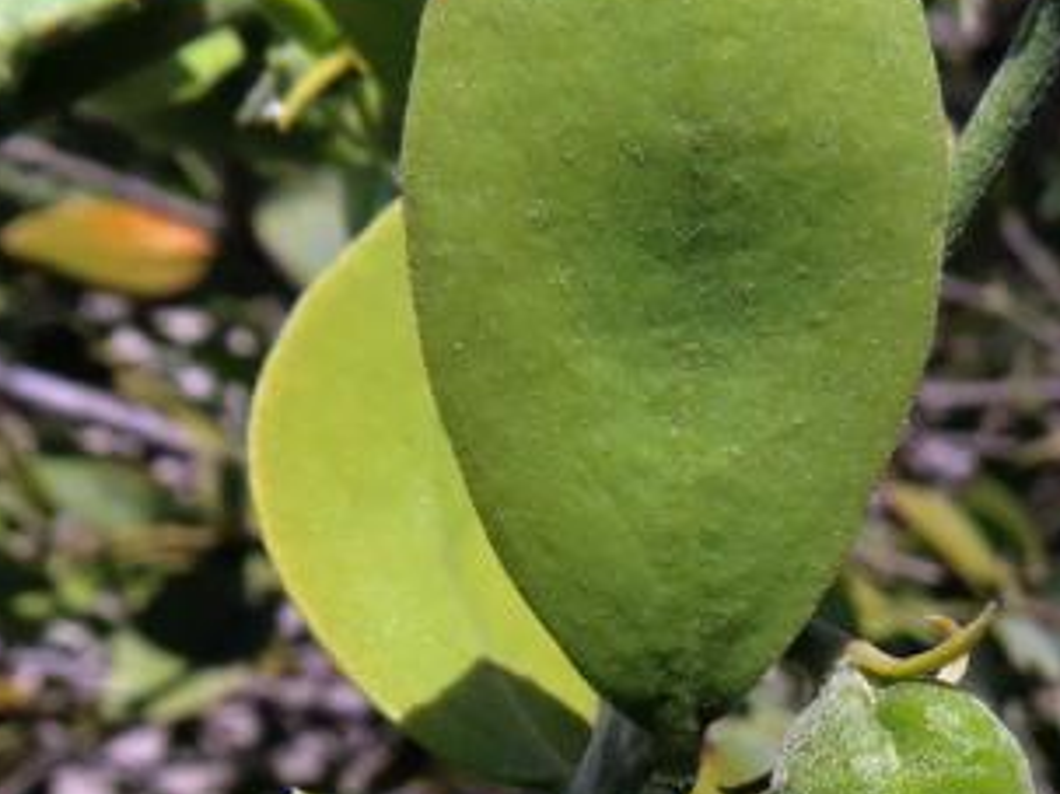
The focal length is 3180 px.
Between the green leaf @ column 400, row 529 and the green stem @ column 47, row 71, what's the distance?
3.8 centimetres or so.
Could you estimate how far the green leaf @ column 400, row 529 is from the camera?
14.6 centimetres from the camera.
